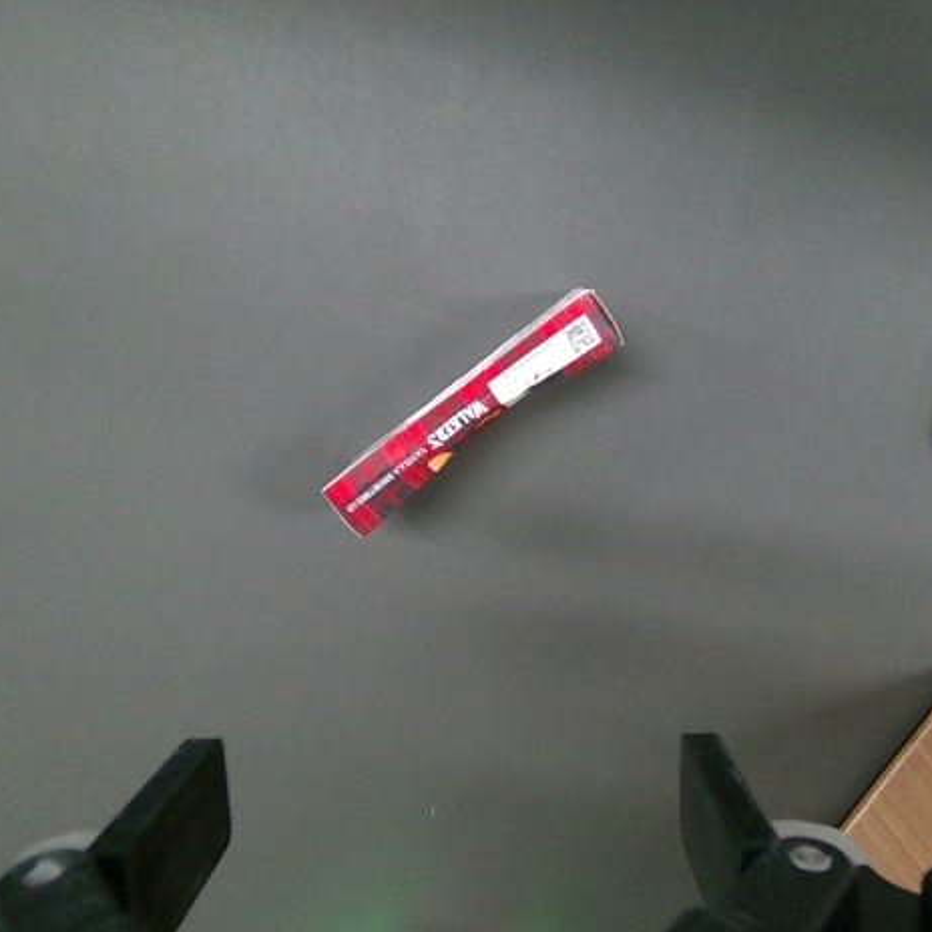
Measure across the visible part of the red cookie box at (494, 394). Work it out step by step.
Physical size ≈ 21.0 cm
Endpoints: (337, 511), (607, 312)
Apparent size = √((607 − 337)² + (511 − 312)²) = 335 px
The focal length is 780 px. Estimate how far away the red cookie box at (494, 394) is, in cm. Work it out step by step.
Distance = focal length × physical size / apparent size = 780 × 21.0 / 335 = 48.9 cm
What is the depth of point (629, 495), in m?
0.60
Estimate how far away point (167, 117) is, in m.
0.54
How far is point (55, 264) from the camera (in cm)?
56.7
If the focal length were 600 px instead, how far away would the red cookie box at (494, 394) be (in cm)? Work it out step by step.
Distance = focal length × physical size / apparent size = 600 × 21.0 / 335 = 37.6 cm
